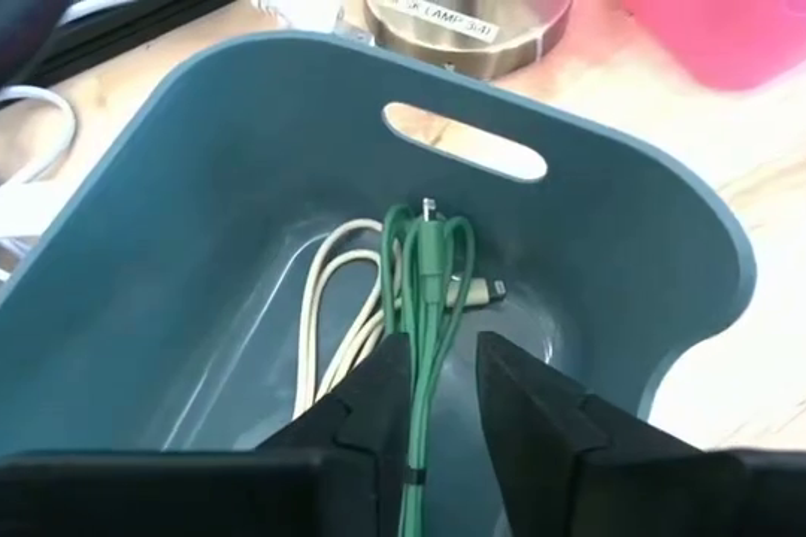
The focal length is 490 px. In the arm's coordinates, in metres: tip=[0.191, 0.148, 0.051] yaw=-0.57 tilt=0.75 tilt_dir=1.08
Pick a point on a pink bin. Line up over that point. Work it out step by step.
Pink bin: pixel (738, 39)
Going straight down, the gripper lands at: (445, 398)
Offset right in the image ≈ 0.117 m
Offset up in the image ≈ 0.129 m
Image right, in the arm's axes = (cos(yaw), sin(yaw)) = (cos(-0.57), sin(-0.57)) = (0.842, -0.540)
Image up, in the arm's axes = (-sin(yaw), cos(yaw)) = (0.540, 0.842)
Move = offset right × image right + offset up × image up = 0.117 × (0.842, -0.540) + 0.129 × (0.540, 0.842) = (0.168, 0.045) m
New position = tip + move = (0.191, 0.148) + (0.168, 0.045) = (0.359, 0.193) m
Distance to move = √(0.168² + 0.045²) = 0.174 m
Lined up to begin with (within 0.02 m)? 0.174 ≥ 0.02, so no
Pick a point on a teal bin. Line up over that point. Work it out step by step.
Teal bin: pixel (124, 352)
Going straight down, the gripper lands at: (445, 398)
Offset right in the image ≈ -0.098 m
Offset up in the image ≈ 0.011 m
Image right, in the arm's axes = (cos(yaw), sin(yaw)) = (cos(-0.57), sin(-0.57)) = (0.842, -0.540)
Image up, in the arm's axes = (-sin(yaw), cos(yaw)) = (0.540, 0.842)
Move = offset right × image right + offset up × image up = -0.098 × (0.842, -0.540) + 0.011 × (0.540, 0.842) = (-0.077, 0.062) m
New position = tip + move = (0.191, 0.148) + (-0.077, 0.062) = (0.114, 0.210) m
Distance to move = √((-0.077)² + 0.062²) = 0.099 m
Lined up to begin with (within 0.02 m)? 0.099 ≥ 0.02, so no
